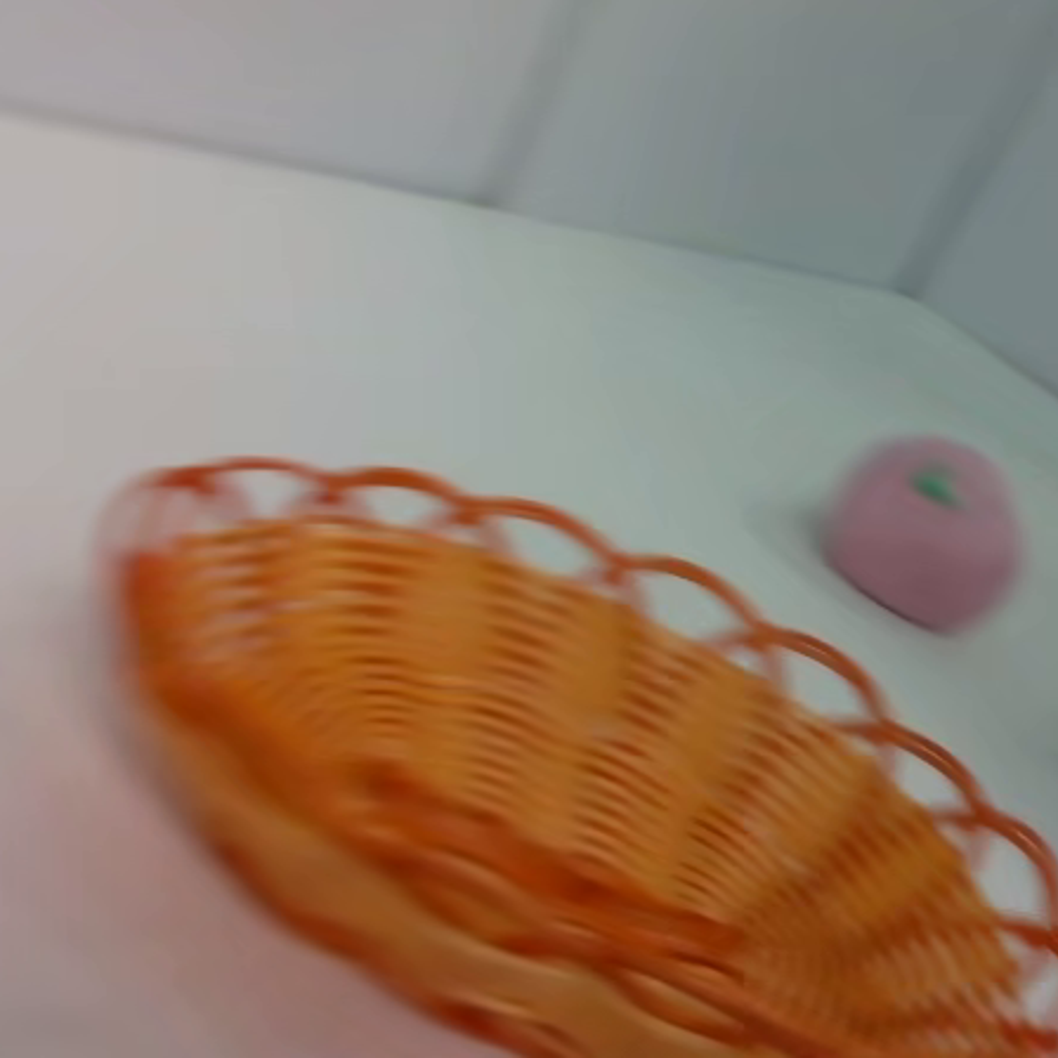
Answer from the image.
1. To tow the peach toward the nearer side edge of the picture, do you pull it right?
Yes.
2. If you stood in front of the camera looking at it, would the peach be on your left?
Yes.
